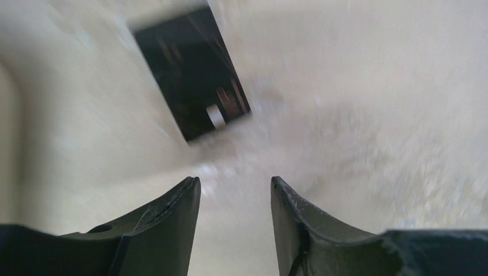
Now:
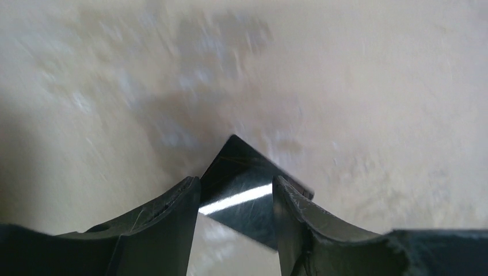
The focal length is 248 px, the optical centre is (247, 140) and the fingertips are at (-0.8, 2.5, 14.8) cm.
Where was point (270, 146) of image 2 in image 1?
[253, 94]
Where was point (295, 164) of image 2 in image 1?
[277, 114]
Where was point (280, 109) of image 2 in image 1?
[263, 61]
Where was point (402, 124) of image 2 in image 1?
[390, 86]
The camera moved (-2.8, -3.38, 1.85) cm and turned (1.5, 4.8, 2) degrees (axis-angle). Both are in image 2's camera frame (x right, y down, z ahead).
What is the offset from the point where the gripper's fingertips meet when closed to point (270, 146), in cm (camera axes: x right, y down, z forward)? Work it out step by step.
In image 1: (253, 94)
Lens distortion: small
Corrected for the turn = (253, 94) rotated by (-1.5, -4.8, -2) degrees = (231, 101)
Disparity in y = 101 - 146 = -45 px
Pixels from centre = 101 - 140 = -39 px
Depth = (focal length · move down - pixels from centre · move ahead) / disparity = (248 · (-3.38) - (-39) · 1.85) / (-45) = (-838.24 - (-72.15)) / (-45) = -766.09 / (-45) = 17.0 cm
Right of the camera = (x - centre x) · depth / focal length = (270 - 247) · 17.0 / 248 = 1.6 cm
Down from the camera = (y - centre y) · depth / focal length = (146 - 140) · 17.0 / 248 = 0.4 cm
Offset = (right, down, depth) - fingertips = (1.6, 0.4, 17.0) - (-0.8, 2.5, 14.8) = (2.4, -2.1, 2.2) cm
Between the fingers? no
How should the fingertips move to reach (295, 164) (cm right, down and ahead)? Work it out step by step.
In image 1: (277, 114)
Lens distortion: small
Corrected for the turn = (277, 114) rotated by (-1.5, -4.8, -2) degrees = (255, 120)
Disparity in y = 120 - 164 = -44 px
Pixels from centre = 120 - 140 = -20 px
Depth = (focal length · move down - pixels from centre · move ahead) / disparity = (248 · (-3.38) - (-20) · 1.85) / (-44) = (-838.24 - (-37)) / (-44) = -801.24 / (-44) = 18.2 cm
Right of the camera = (x - centre x) · depth / focal length = (295 - 247) · 18.2 / 248 = 3.5 cm
Down from the camera = (y - centre y) · depth / focal length = (164 - 140) · 18.2 / 248 = 1.8 cm
Offset = (right, down, depth) - fingertips = (3.5, 1.8, 18.2) - (-0.8, 2.5, 14.8) = (4.3, -0.7, 3.4) cm
Between the fingers? no
